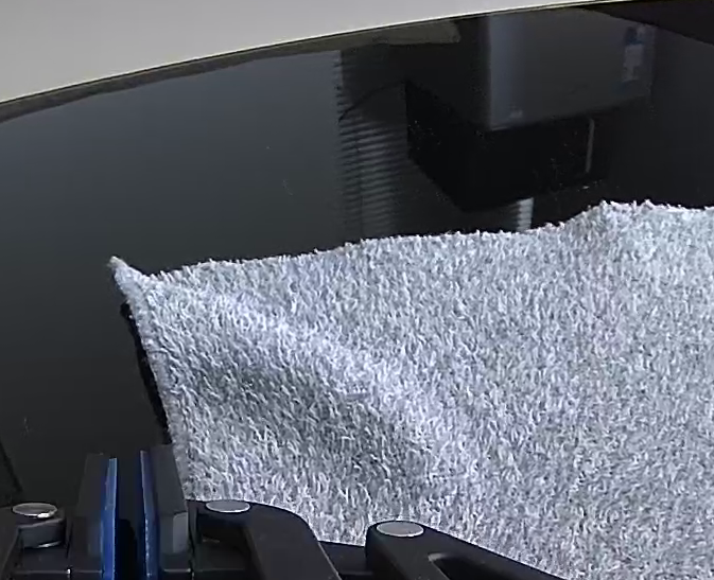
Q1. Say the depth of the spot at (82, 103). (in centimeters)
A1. About 33.0 cm

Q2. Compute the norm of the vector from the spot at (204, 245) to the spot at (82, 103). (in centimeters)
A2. About 12.9 cm

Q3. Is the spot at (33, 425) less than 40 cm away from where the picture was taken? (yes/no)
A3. Yes

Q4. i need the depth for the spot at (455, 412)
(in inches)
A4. About 7.4 in

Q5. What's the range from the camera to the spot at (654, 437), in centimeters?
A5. About 18.0 cm

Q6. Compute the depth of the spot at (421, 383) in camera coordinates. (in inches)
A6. About 7.6 in

